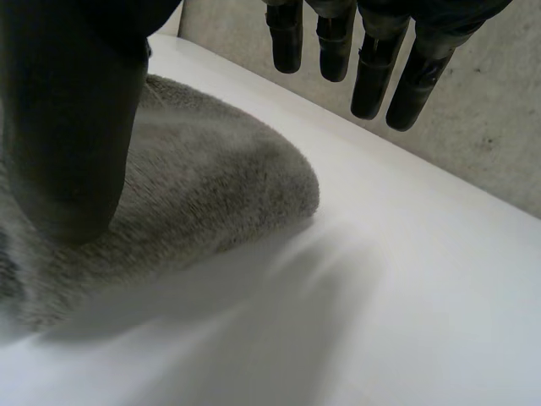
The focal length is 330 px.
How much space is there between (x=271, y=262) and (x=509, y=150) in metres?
0.50

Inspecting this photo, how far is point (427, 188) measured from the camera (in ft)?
1.65

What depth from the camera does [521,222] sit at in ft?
1.65

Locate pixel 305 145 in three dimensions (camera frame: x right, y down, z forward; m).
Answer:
(0.056, -0.082, 0.496)

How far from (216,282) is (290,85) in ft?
2.00

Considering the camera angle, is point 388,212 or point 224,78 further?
point 224,78

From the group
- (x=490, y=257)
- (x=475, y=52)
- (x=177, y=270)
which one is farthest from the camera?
(x=475, y=52)

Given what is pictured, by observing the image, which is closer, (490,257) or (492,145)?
(490,257)

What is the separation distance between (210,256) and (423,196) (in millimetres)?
351

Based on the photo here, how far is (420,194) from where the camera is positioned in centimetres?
47.6

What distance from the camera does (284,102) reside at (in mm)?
656

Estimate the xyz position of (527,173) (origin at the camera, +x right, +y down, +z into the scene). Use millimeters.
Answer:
(423, -43, 537)

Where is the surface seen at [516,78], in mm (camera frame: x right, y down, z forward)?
(390, -191, 517)

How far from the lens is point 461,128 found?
1.892 feet

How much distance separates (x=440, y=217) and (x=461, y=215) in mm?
50

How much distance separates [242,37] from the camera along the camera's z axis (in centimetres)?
79.0

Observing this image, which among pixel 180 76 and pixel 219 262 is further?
pixel 180 76

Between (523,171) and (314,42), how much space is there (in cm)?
45.1

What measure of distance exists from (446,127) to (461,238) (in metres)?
0.27

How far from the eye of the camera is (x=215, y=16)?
0.82 metres

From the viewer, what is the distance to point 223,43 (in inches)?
32.50

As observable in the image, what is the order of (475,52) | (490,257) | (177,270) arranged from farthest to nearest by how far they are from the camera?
(475,52)
(490,257)
(177,270)

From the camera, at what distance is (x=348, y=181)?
432 millimetres
